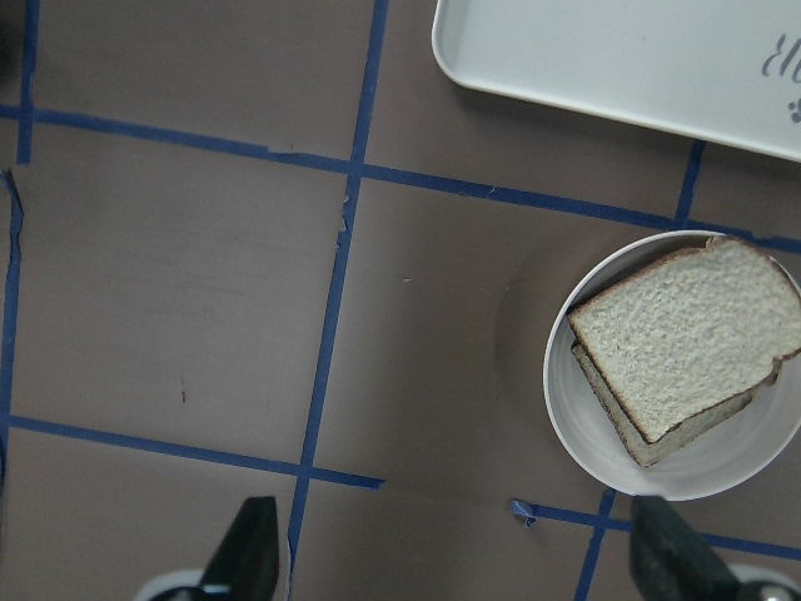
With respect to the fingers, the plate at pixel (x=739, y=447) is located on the right.
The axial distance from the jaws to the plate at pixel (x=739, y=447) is 276 millimeters.
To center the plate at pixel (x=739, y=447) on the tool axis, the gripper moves 245 millimeters to the right and 84 millimeters down.
